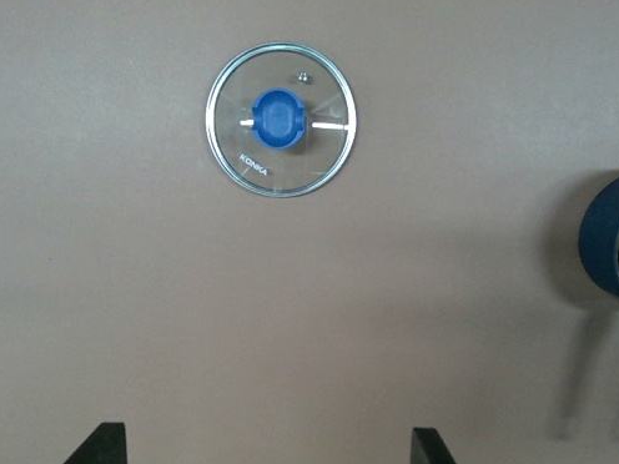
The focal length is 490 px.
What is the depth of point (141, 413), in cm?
64.6
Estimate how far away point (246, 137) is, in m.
0.567
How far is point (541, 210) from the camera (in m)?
0.581
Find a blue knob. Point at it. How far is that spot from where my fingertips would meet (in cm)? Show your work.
Where the fingertips would meet: at (269, 455), depth ≈ 16.4 cm
Blue knob: at (277, 110), depth ≈ 50.6 cm
Ahead = object depth − fingertip depth = 50.6 − 16.4 = 34.2 cm
Right of the fingertips ≈ -1.3 cm
Down from the fingertips ≈ -23.2 cm
Total distance = √(ahead² + right² + down²) = √(34.2² + (-1.3)² + (-23.2)²) = 41.3 cm
